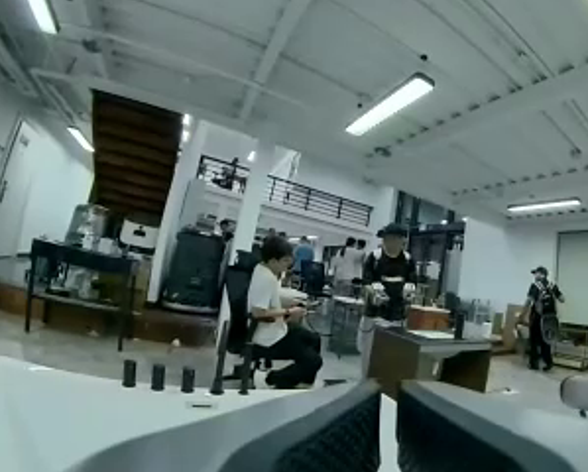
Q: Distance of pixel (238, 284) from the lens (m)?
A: 2.623 metres
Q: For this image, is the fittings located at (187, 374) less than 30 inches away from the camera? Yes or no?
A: no
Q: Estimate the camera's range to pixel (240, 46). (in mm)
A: 2610 millimetres
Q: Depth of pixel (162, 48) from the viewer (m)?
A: 2.854 metres
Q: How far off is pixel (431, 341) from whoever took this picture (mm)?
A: 1665 millimetres
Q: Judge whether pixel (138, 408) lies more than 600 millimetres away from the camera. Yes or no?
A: yes
